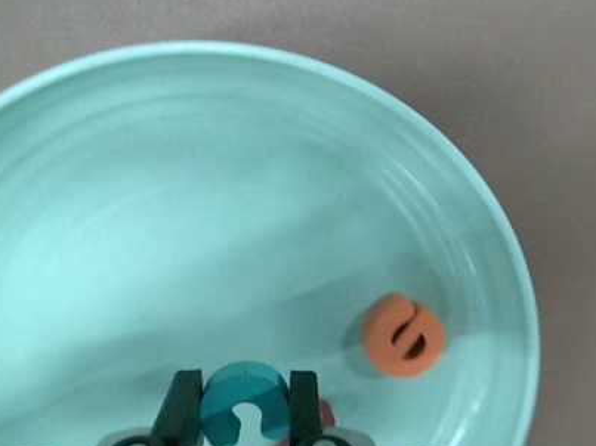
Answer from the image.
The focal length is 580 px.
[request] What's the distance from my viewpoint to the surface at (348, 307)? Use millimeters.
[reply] 186
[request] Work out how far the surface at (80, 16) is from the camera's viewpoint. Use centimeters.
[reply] 15.9
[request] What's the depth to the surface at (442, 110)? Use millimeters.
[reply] 180
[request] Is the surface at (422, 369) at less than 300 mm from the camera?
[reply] Yep.
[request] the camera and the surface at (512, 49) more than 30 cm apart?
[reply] Nope.
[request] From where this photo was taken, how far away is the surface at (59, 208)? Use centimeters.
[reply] 16.6
